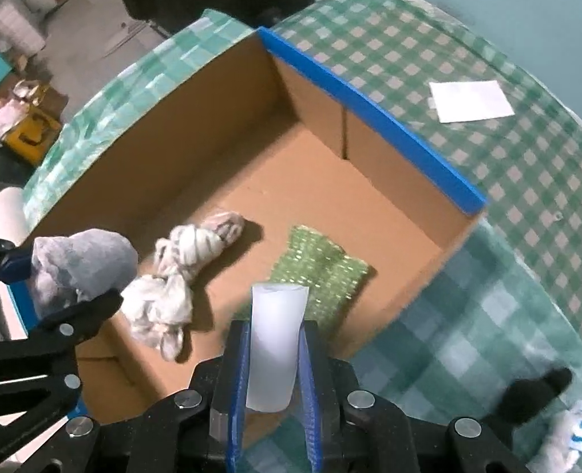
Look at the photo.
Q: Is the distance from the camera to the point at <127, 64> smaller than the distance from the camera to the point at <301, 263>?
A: no
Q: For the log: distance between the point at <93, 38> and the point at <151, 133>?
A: roughly 190.4 cm
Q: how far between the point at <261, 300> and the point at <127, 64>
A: That's roughly 169.8 cm.
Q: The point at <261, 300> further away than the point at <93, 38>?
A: no
